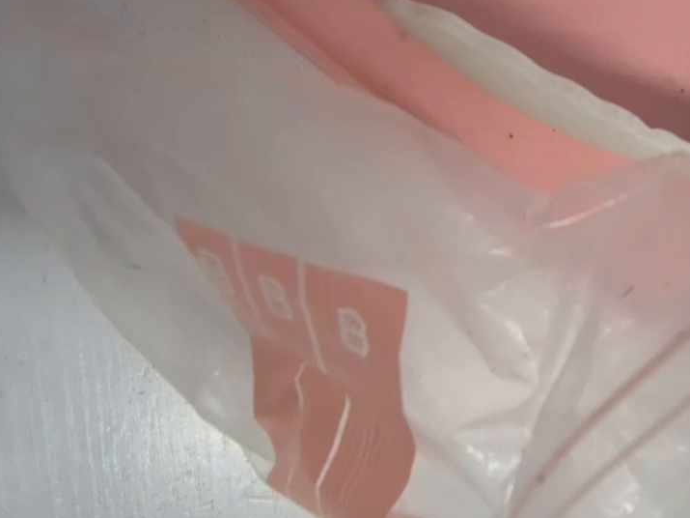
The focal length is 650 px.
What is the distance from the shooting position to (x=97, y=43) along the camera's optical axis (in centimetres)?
14.4

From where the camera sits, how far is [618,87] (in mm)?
173

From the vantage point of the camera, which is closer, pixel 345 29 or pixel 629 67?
pixel 345 29

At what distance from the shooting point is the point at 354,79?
151mm

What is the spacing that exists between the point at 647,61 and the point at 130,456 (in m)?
0.169

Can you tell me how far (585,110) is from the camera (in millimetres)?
155

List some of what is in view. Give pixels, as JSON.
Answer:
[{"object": "resealable bag", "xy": [638, 427]}]

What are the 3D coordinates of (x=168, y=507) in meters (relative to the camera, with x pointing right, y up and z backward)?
(-0.043, -0.060, -0.178)

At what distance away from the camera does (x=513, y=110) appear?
0.166 m

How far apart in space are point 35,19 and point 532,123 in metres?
0.115

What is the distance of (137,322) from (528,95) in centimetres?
10.7

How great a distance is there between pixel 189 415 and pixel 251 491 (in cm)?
2.8

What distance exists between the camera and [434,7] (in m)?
0.154

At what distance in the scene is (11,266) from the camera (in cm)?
15.3

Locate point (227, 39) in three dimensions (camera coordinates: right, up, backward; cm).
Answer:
(-2.5, 4.6, -14.9)

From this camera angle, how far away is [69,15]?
14.2cm
